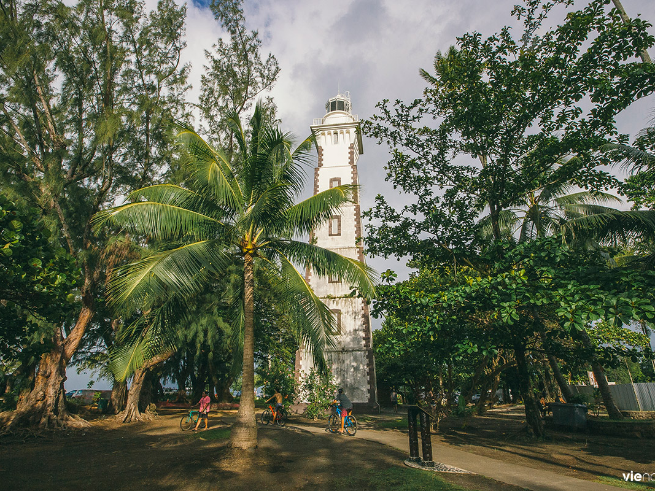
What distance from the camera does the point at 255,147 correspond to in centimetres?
1069

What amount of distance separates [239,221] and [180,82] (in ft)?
42.0

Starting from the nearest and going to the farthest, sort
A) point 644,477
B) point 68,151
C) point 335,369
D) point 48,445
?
point 644,477 → point 48,445 → point 68,151 → point 335,369

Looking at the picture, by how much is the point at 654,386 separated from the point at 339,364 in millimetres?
16237

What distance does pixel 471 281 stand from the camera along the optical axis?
378 inches

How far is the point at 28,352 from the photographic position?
7403mm

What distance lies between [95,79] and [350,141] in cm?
1593

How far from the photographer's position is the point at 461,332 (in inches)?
431

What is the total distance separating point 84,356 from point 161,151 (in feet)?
48.1

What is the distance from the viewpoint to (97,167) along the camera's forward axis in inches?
677

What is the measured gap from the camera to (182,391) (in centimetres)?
3479

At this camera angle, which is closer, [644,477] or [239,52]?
[644,477]

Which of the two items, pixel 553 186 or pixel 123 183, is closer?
pixel 553 186

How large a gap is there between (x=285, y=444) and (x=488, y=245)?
334 inches

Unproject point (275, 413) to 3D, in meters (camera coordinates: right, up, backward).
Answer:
(-2.13, -7.01, -16.37)

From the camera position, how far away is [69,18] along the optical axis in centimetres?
1665

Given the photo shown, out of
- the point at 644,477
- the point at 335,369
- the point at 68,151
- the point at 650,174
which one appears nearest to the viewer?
the point at 644,477

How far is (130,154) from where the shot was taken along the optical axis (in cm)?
1809

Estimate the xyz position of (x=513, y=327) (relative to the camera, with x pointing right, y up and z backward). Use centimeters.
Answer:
(527, -232, -1096)

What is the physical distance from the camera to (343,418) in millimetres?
13139

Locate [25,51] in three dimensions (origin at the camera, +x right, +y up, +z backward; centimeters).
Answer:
(-1134, 730, -1504)

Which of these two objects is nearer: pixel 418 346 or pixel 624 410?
pixel 418 346

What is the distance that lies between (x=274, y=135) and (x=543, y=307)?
9.59 meters
